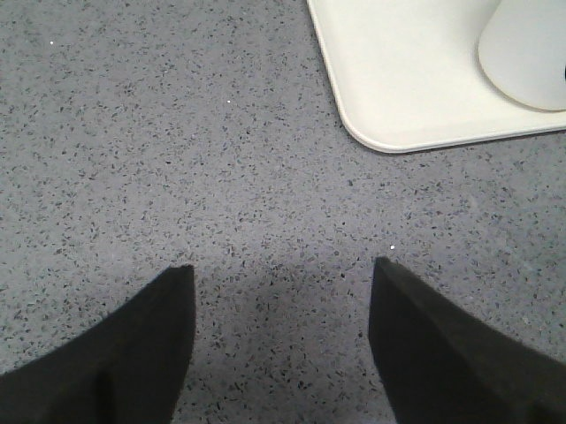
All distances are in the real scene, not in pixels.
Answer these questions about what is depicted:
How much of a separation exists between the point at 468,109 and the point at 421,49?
0.059 metres

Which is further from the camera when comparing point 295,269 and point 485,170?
point 485,170

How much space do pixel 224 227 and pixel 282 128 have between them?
7.9cm

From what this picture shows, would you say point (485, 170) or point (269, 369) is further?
point (485, 170)

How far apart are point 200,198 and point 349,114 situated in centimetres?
11.0

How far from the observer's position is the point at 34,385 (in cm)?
6.4

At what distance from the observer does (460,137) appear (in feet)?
0.928

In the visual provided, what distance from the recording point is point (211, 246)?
25.1 centimetres

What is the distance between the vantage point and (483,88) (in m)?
0.312

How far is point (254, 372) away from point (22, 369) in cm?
16.9

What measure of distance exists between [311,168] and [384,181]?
0.153ft

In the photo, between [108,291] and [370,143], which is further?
[370,143]

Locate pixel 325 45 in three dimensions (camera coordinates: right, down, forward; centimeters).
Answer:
(2.9, -10.3, 30.4)

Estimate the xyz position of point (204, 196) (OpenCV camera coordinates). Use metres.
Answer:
(-0.048, 0.003, 0.264)

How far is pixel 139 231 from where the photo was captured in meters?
0.252

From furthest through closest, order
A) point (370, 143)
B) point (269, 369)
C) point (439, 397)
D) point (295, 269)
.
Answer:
point (370, 143), point (295, 269), point (269, 369), point (439, 397)

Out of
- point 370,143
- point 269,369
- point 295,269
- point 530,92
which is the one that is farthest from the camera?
point 530,92

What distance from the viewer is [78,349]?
0.246 feet

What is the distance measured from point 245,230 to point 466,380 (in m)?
0.192

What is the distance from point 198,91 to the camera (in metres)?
0.298

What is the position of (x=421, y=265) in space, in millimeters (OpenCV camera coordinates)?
(80, 43, 253)

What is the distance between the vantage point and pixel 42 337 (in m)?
0.225

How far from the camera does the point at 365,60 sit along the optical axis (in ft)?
1.041
